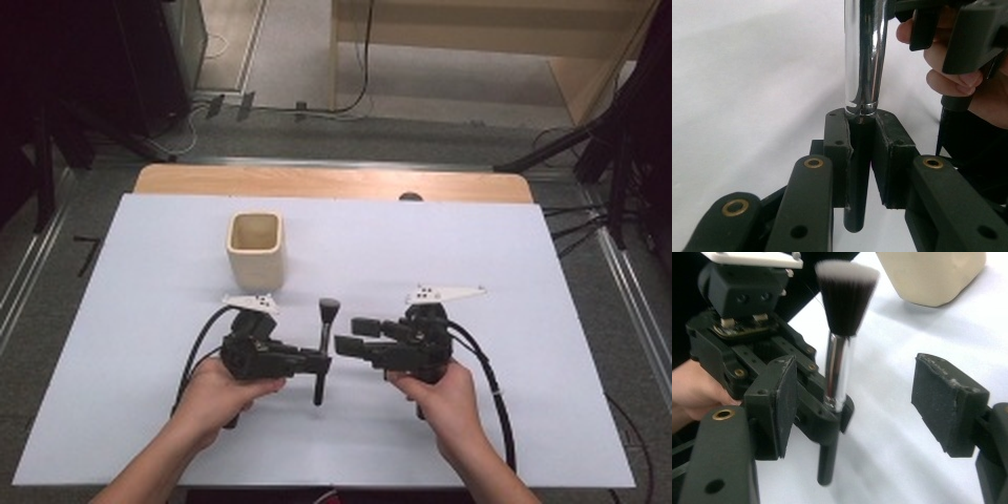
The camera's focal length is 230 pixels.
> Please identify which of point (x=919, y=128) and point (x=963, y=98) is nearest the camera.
Point (x=963, y=98)
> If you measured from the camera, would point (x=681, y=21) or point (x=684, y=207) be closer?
Point (x=684, y=207)
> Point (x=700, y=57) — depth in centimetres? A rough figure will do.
15 centimetres
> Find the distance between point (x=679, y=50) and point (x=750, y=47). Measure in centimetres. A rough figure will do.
5 centimetres
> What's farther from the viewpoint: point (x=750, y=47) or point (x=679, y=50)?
Point (x=750, y=47)
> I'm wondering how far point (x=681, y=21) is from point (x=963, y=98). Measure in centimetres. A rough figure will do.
24 centimetres
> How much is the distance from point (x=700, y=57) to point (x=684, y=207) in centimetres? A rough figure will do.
10 centimetres
